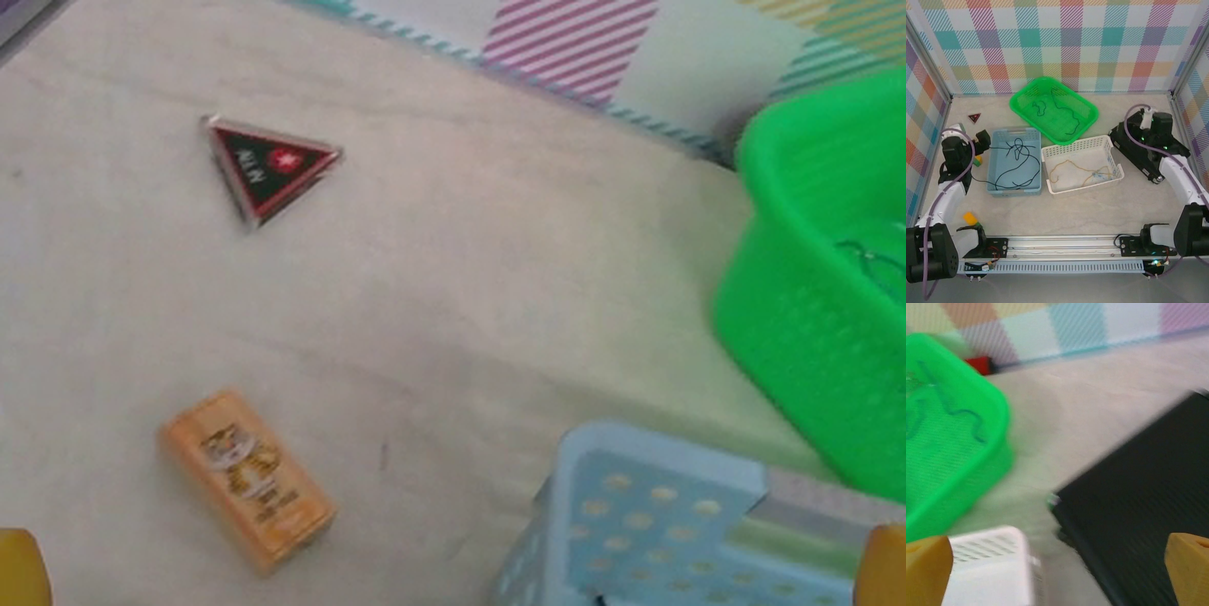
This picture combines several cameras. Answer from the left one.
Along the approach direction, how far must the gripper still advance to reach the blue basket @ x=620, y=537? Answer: 12.3 cm.
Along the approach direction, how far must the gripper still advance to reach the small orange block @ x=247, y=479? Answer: 13.8 cm.
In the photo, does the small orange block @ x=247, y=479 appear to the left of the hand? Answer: Yes.
